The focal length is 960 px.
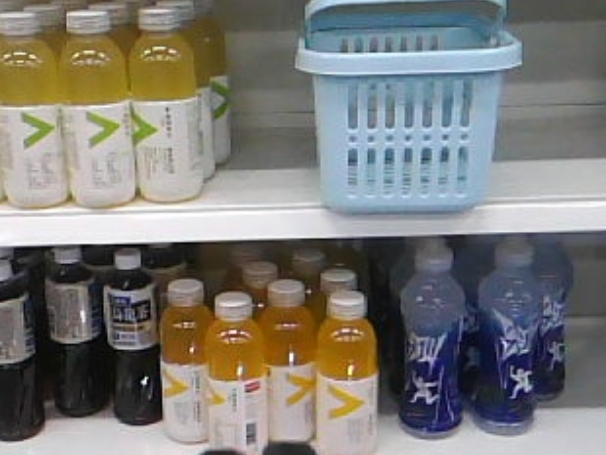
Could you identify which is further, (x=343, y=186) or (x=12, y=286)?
(x=12, y=286)

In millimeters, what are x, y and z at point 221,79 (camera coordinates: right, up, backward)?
(-89, 160, -1047)

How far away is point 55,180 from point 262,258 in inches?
11.81

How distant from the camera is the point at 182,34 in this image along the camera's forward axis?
95.5 cm

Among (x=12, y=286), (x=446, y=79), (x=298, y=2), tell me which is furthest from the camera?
(x=298, y=2)

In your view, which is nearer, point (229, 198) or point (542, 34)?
point (229, 198)

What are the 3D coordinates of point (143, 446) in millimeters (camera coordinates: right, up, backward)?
(-180, -248, -1067)

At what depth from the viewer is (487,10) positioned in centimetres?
123.8

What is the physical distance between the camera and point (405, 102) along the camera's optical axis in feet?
2.821

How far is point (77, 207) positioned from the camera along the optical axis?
3.065 ft

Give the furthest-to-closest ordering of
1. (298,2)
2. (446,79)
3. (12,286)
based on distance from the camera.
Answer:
(298,2)
(12,286)
(446,79)

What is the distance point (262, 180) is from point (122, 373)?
0.923 ft

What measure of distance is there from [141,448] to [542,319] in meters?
0.484

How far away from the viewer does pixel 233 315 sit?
0.989 metres

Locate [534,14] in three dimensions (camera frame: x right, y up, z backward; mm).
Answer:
(285, 263, -1229)

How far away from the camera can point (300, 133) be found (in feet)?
3.979

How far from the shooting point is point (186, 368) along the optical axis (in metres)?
1.034

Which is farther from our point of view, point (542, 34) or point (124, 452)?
point (542, 34)

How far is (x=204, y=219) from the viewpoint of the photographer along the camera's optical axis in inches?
36.41

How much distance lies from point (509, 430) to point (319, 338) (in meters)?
0.251

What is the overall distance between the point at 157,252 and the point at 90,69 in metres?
0.294

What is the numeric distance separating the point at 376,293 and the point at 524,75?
335mm

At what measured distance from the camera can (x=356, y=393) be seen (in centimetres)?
100.5
